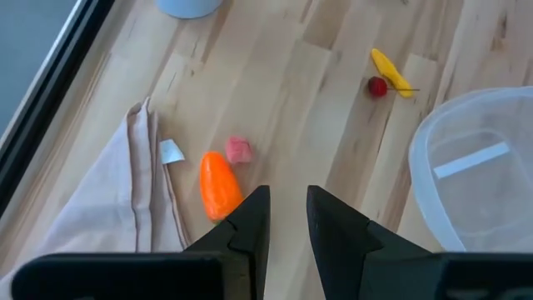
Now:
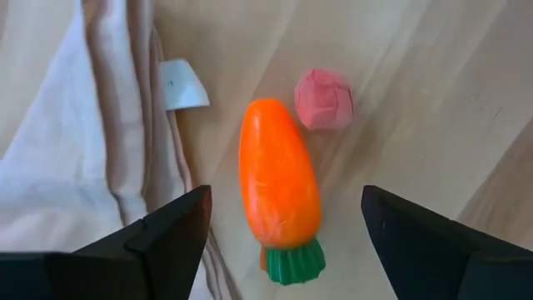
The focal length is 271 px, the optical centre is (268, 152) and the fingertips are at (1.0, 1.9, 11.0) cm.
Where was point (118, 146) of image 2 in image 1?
[138, 181]
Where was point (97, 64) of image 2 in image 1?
[131, 143]
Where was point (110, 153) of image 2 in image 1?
[133, 186]
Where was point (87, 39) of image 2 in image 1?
[127, 133]
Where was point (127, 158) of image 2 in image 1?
[142, 188]
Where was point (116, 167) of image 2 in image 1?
[136, 193]
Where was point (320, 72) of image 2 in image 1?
[233, 137]
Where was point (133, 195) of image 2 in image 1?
[145, 209]
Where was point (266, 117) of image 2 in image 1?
[213, 161]
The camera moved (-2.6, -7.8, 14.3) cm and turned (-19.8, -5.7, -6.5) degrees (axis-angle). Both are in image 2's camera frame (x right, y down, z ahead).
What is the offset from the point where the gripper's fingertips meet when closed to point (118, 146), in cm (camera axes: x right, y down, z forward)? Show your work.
Match in image 1: (138, 181)
Lens distortion: small
With the camera's turn undone = (138, 181) rotated by (19.8, 5.7, 6.5) degrees = (169, 73)
Disparity in y = 73 - 146 = -73 px
Pixels from centre = 73 - 152 = -79 px
Depth = (focal length * move down - pixels from centre * move ahead) / disparity = (271 * (-7.8) - (-79) * 14.3) / (-73) = (-2113.8 - (-1129.7)) / (-73) = -984.1 / (-73) = 13.5 cm
Right of the camera = (x - centre x) * depth / focal length = (118 - 268) * 13.5 / 271 = -7.5 cm
Down from the camera = (y - centre y) * depth / focal length = (146 - 152) * 13.5 / 271 = -0.3 cm
Offset = (right, down, depth) - fingertips = (-7.5, -0.3, 13.5) - (1.0, 1.9, 11.0) = (-8.5, -2.2, 2.5) cm
Between the fingers? no
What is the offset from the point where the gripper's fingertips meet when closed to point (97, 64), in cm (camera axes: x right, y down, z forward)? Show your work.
Match in image 1: (131, 143)
Lens distortion: small
With the camera's turn undone = (131, 143) rotated by (19.8, 5.7, 6.5) degrees = (161, 32)
Disparity in x = 161 - 97 = 64 px
Pixels from centre = 161 - 268 = -107 px
Depth = (focal length * move right - pixels from centre * move ahead) / disparity = (271 * (-2.6) - (-107) * 14.3) / 64 = (-704.6 - (-1530.1)) / 64 = 825.5 / 64 = 12.9 cm
Right of the camera ~ -8.3 cm
Down from the camera ~ -4.3 cm
Offset = (right, down, depth) - fingertips = (-8.3, -4.3, 12.9) - (1.0, 1.9, 11.0) = (-9.3, -6.2, 1.9) cm
Between the fingers? no
